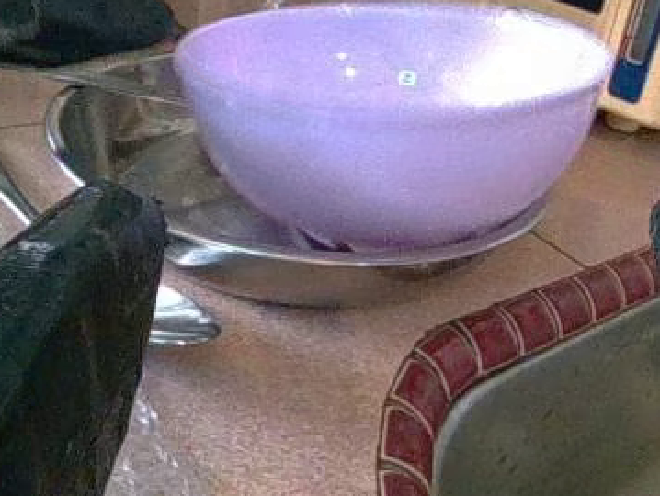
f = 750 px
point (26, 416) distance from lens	0.063 m.
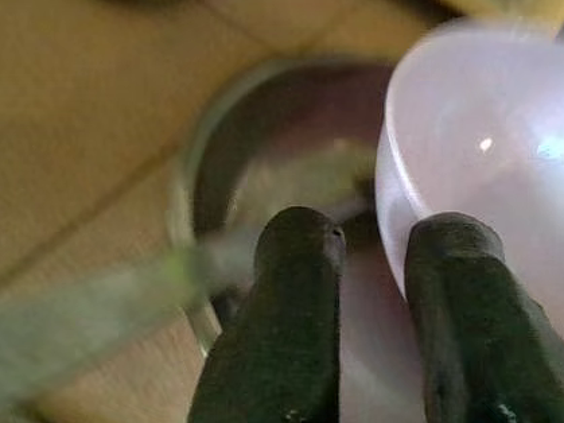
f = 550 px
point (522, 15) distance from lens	0.278 m.
